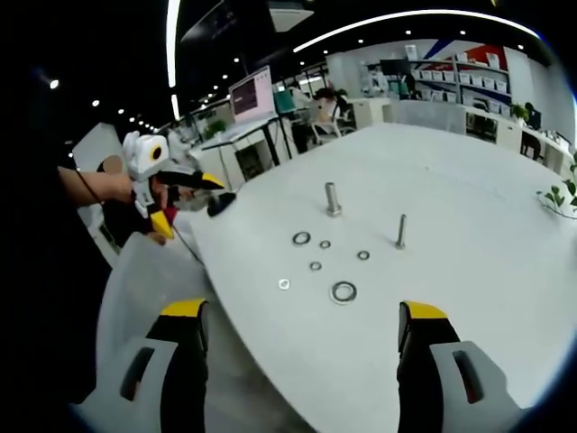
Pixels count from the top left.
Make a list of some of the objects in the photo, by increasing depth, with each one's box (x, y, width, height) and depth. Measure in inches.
- metal bolt: [396, 214, 11, 35], 10.4 in
- metal bolt: [325, 182, 17, 34], 14.5 in

